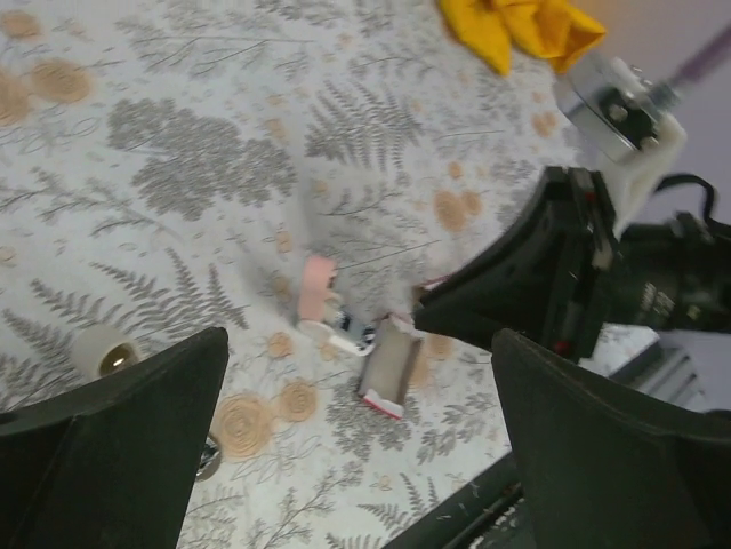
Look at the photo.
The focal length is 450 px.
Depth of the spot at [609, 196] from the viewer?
around 8 in
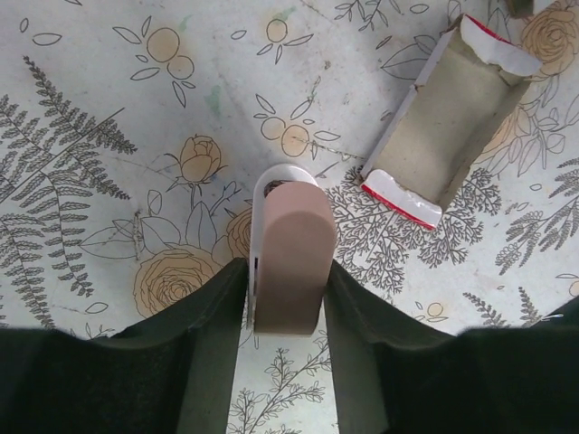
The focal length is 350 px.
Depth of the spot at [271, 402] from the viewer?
around 7 in
